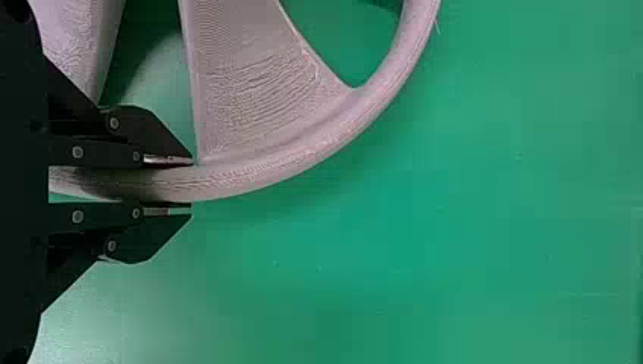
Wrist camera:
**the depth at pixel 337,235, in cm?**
About 31.4 centimetres.

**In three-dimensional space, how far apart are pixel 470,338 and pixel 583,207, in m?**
About 0.168 metres.

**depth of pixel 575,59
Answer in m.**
About 0.314 metres.

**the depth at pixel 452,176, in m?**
About 0.310 metres.

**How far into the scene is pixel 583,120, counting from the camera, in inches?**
About 12.4 inches.

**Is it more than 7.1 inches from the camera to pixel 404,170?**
Yes.

